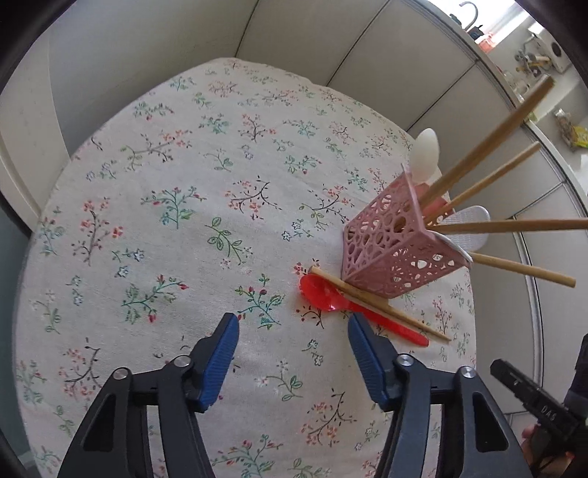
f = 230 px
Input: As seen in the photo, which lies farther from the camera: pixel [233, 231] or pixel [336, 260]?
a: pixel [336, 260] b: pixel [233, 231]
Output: a
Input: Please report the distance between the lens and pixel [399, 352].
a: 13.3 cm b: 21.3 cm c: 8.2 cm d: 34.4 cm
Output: b
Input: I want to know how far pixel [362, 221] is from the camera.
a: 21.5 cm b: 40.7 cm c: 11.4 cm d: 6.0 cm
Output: a
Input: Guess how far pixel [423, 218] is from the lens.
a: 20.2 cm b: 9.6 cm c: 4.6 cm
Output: a
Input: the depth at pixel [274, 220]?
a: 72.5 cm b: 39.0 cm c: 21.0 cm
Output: c
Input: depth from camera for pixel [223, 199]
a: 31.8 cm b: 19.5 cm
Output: b
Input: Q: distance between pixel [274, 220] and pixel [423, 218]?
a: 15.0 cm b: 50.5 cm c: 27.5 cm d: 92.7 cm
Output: a
